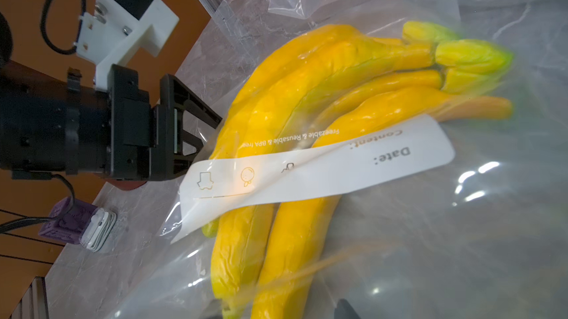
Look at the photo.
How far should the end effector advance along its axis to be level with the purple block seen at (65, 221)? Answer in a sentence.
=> The purple block seen at (65, 221) lies ahead of the gripper tips, along the gripper axis, by 236 mm.
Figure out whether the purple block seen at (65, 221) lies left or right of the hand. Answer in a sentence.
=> To line up with the purple block seen at (65, 221), the gripper must shift left.
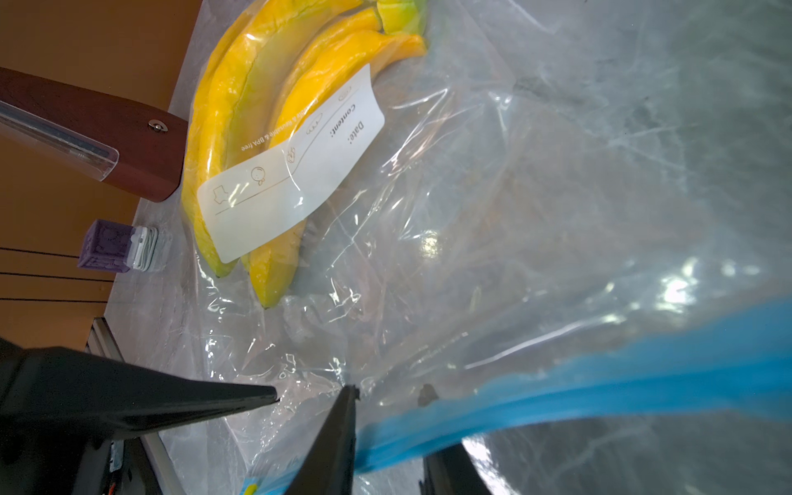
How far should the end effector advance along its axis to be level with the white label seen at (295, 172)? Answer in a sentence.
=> The white label seen at (295, 172) lies ahead of the gripper tips, along the gripper axis, by 96 mm.
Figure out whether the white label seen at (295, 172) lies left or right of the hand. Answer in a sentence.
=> To line up with the white label seen at (295, 172), the gripper must shift left.
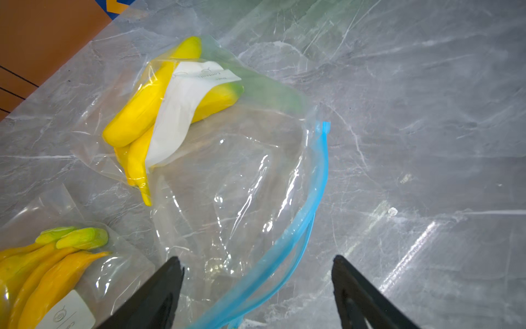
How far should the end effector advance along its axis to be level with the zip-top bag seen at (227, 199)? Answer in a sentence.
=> The zip-top bag seen at (227, 199) lies ahead of the gripper tips, along the gripper axis, by 122 mm.
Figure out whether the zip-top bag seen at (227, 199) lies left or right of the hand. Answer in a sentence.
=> To line up with the zip-top bag seen at (227, 199), the gripper must shift left.
